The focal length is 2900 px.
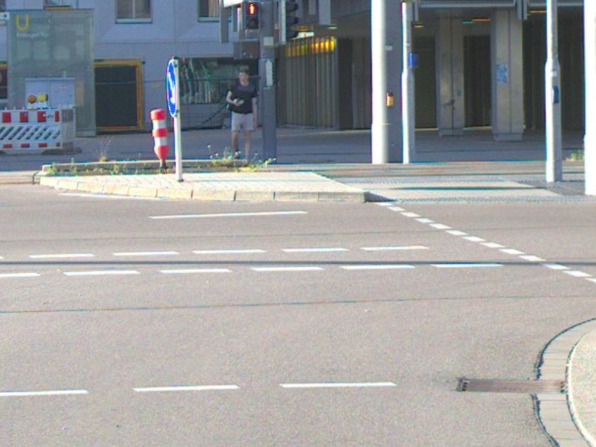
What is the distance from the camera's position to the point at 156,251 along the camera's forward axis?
22.9m

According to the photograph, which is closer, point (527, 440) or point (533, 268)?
point (527, 440)

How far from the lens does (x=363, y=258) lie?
2208cm

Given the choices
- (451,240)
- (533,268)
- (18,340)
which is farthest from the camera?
(451,240)

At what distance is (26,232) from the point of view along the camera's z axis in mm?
24966

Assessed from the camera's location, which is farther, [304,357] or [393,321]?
[393,321]

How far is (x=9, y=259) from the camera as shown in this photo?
873 inches

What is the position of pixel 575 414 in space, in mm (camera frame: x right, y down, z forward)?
(1215, 828, 12749)

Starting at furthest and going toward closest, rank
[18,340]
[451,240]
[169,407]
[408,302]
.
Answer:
[451,240] > [408,302] > [18,340] > [169,407]

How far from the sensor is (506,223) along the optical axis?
25.6 meters

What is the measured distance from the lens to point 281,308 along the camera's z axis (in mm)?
18284

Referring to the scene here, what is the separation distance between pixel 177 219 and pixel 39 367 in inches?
480

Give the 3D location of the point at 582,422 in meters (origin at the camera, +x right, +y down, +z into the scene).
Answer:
(1.22, 0.85, 12.48)

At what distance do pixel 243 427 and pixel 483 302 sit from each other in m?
6.33

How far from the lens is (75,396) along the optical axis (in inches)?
519

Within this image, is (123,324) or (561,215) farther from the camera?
(561,215)

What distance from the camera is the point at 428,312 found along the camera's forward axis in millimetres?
17686

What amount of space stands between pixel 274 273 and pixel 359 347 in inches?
218

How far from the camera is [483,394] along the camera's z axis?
530 inches

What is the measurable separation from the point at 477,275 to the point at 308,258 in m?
2.04

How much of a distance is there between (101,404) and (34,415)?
1.40 feet

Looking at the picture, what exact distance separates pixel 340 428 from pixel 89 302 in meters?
6.41

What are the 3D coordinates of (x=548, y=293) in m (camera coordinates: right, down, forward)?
(1.65, 0.46, 19.13)
